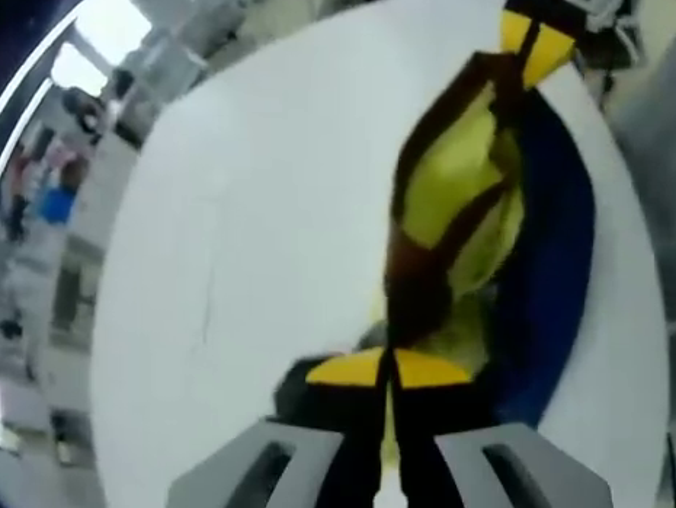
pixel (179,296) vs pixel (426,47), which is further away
pixel (179,296)
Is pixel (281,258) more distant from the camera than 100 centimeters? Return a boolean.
false
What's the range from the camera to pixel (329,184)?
40.6 centimeters
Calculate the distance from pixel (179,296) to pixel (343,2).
249.9 centimeters
